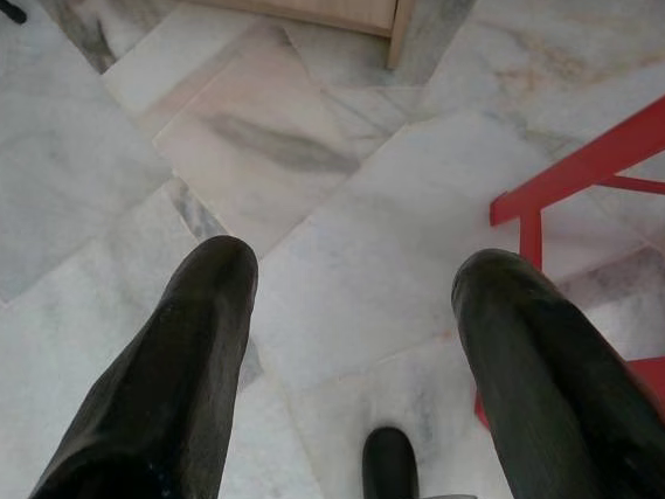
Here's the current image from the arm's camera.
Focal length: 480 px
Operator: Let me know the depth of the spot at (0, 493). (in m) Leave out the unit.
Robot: 0.634
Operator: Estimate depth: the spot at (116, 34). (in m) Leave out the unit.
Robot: 0.823
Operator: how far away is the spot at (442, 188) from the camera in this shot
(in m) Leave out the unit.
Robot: 0.733
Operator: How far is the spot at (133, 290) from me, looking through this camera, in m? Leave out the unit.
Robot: 0.703
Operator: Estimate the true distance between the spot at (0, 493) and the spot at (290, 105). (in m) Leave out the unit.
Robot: 0.703
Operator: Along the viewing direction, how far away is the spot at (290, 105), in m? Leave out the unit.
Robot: 0.774
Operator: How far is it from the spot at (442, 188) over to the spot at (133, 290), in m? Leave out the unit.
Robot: 0.494
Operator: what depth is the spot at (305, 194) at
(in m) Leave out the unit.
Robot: 0.734
